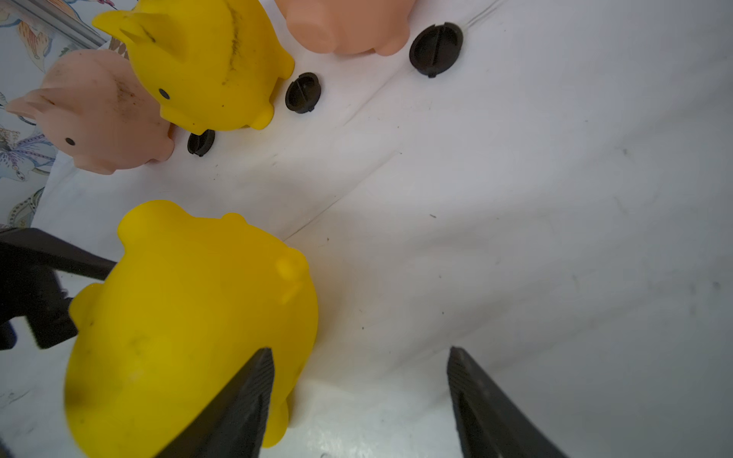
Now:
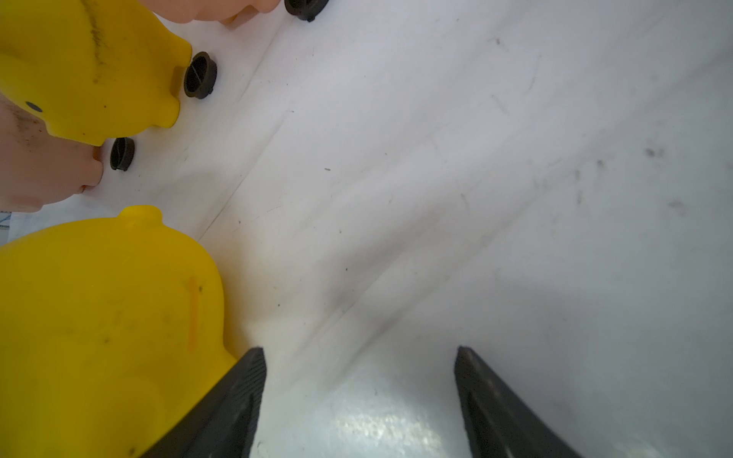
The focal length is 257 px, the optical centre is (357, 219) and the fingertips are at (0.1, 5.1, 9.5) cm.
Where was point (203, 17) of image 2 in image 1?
[335, 52]
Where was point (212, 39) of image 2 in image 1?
[321, 63]
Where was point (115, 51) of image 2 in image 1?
[245, 60]
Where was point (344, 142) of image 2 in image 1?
[453, 196]
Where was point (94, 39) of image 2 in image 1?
[233, 47]
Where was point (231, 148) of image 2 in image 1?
[327, 167]
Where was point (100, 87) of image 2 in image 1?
[225, 88]
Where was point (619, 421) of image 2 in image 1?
out of view
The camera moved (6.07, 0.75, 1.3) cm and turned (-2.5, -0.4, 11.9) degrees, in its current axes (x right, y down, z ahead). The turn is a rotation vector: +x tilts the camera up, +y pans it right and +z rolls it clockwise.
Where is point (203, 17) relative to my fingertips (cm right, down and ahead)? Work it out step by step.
Same point in image 1: (335, 52)
Lens distortion: small
Corrected for the turn = (335, 52) rotated by (2.5, 0.4, -11.9) degrees = (300, 44)
Disparity in x = 300 - 203 = 97 px
Pixels from centre = 300 - 357 = -57 px
Depth = (focal length * move right - pixels from centre * move ahead) / disparity = (257 * 6.07 - (-57) * 1.3) / 97 = (1559.99 - (-74.1)) / 97 = 1634.09 / 97 = 16.8 cm
Right of the camera ~ -10.1 cm
Down from the camera ~ -12.3 cm
From the fingertips = (right, down, depth) - fingertips = (-10.1, -12.3, 16.8) - (0.1, 5.1, 9.5) = (-10.2, -17.4, 7.3) cm
Between the fingers? no
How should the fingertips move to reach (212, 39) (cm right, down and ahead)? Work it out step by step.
Same point in image 1: (321, 63)
Lens distortion: small
Corrected for the turn = (321, 63) rotated by (2.5, 0.4, -11.9) degrees = (288, 59)
Disparity in x = 288 - 212 = 76 px
Pixels from centre = 288 - 357 = -69 px
Depth = (focal length * move right - pixels from centre * move ahead) / disparity = (257 * 6.07 - (-69) * 1.3) / 76 = (1559.99 - (-89.7)) / 76 = 1649.69 / 76 = 21.7 cm
Right of the camera ~ -12.3 cm
Down from the camera ~ -14.2 cm
From the fingertips = (right, down, depth) - fingertips = (-12.3, -14.2, 21.7) - (0.1, 5.1, 9.5) = (-12.4, -19.3, 12.2) cm
Between the fingers? no
